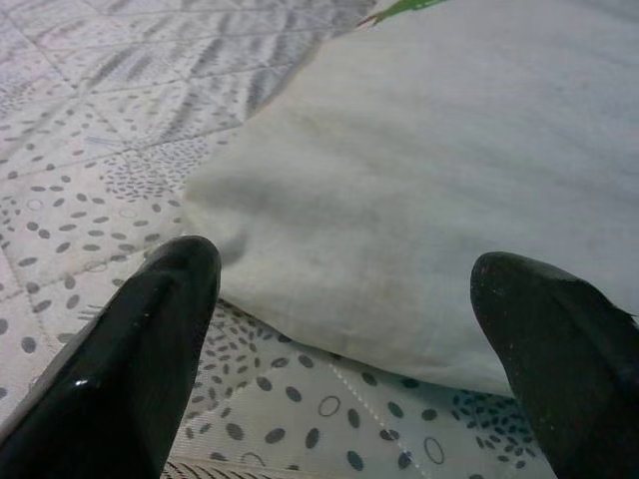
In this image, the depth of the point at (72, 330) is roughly 19 cm.
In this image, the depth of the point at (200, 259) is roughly 9 cm.
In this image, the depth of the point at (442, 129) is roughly 17 cm.
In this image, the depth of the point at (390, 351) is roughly 19 cm.
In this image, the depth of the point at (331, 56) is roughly 22 cm.
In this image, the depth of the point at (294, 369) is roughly 20 cm.
